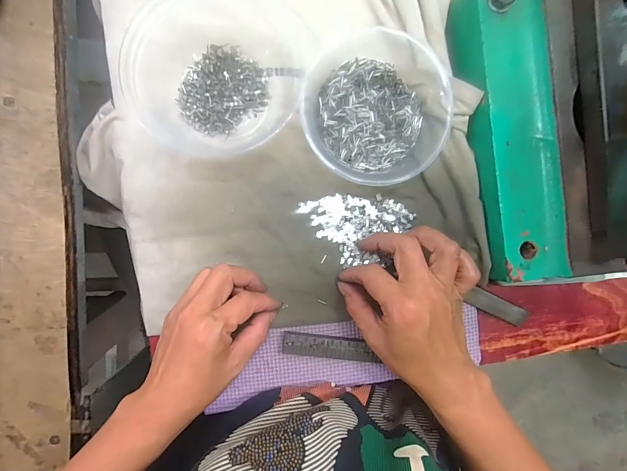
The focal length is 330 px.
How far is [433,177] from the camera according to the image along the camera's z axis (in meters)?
0.30

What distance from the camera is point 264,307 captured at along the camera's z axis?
275 millimetres

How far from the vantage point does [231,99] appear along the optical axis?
293mm

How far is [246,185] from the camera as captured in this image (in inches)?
11.68

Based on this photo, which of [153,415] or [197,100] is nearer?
[153,415]

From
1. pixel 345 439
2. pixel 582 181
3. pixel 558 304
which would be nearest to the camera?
pixel 345 439

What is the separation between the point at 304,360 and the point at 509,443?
0.574 feet

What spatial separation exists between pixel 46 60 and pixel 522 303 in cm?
47.2

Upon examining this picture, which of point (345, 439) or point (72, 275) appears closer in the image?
point (345, 439)

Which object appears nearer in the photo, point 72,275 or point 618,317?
point 72,275

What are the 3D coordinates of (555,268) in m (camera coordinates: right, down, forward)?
(0.199, 0.027, 0.268)

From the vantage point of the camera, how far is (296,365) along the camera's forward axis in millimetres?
307

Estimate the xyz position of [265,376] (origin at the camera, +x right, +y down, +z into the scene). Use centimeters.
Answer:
(-4.5, 13.1, 30.4)

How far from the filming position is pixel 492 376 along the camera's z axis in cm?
111.4

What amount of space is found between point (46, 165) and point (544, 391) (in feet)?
4.86

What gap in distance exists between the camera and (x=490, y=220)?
0.921 feet

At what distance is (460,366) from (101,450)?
0.27m

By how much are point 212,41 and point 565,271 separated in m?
0.36

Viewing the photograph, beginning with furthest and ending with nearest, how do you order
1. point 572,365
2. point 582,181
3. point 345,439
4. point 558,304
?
point 572,365 → point 558,304 → point 582,181 → point 345,439

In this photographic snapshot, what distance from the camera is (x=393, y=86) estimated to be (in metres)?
0.29

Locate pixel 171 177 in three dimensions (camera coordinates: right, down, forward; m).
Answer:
(-0.129, -0.053, 0.295)

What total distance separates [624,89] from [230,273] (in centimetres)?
32.6

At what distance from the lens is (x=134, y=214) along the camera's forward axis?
11.57 inches
